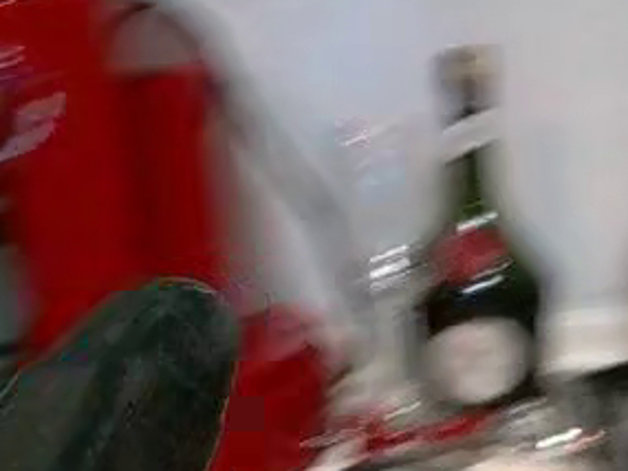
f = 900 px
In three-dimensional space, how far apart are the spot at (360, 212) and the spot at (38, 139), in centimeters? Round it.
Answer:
19 centimeters
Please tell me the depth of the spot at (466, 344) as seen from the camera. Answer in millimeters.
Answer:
556 millimeters
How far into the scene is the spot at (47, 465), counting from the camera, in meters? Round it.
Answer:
0.07 meters
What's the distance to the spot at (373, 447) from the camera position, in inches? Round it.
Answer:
20 inches
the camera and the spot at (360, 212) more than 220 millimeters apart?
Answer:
Yes
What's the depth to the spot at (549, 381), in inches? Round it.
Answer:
23 inches
